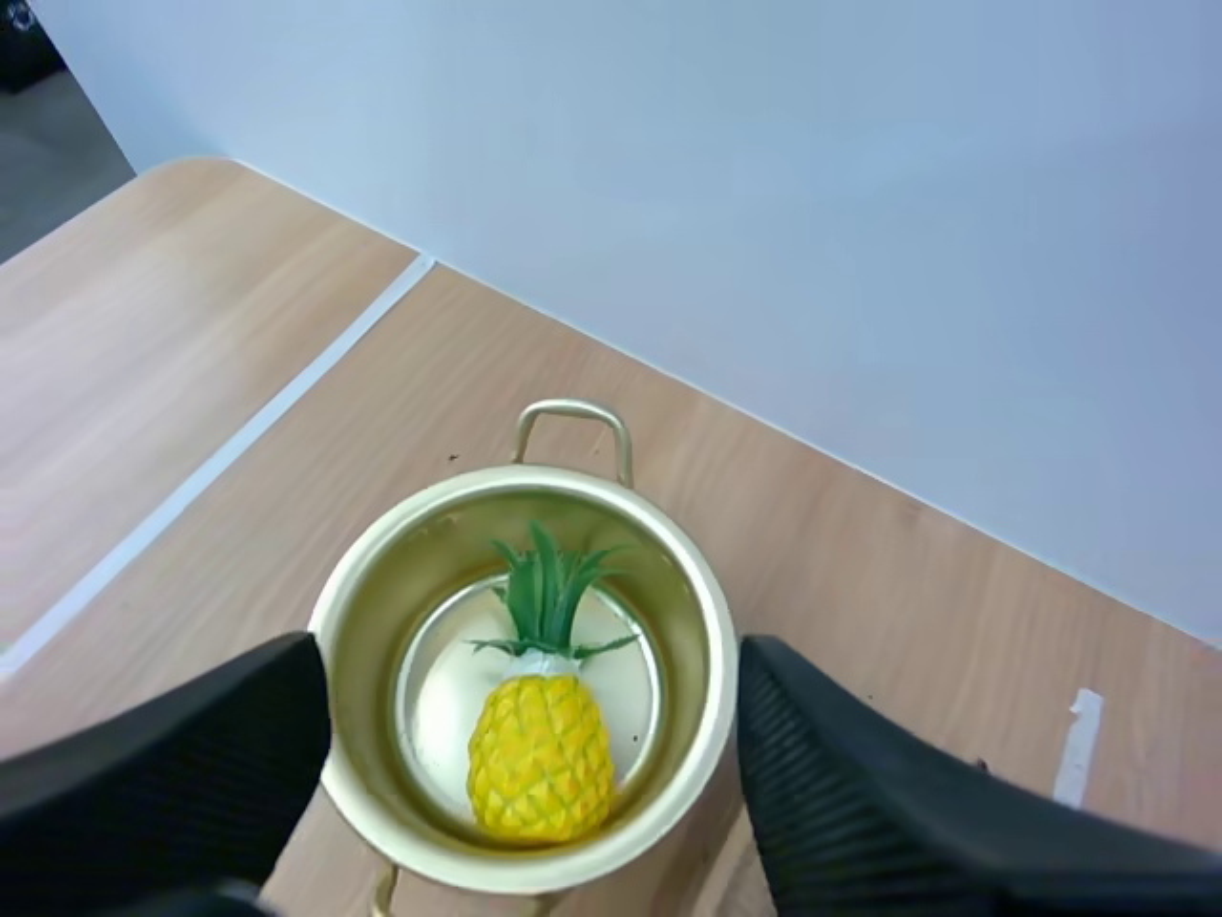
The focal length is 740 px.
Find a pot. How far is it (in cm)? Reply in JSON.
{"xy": [405, 600], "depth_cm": 33.0}
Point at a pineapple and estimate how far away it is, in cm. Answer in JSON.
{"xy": [541, 782], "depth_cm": 26.9}
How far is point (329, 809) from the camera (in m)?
0.313
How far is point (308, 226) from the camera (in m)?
0.496
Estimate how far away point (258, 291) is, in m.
0.465
